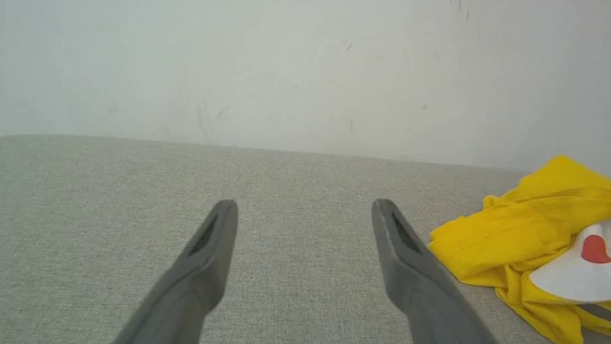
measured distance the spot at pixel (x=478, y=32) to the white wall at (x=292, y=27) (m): 0.298
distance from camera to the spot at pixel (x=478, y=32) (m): 0.514
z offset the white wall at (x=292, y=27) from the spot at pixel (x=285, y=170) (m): 0.126
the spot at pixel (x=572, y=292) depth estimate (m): 0.190
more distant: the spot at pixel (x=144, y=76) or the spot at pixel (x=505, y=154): spot at pixel (x=505, y=154)
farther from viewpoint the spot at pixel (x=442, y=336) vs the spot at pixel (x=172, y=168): spot at pixel (x=172, y=168)
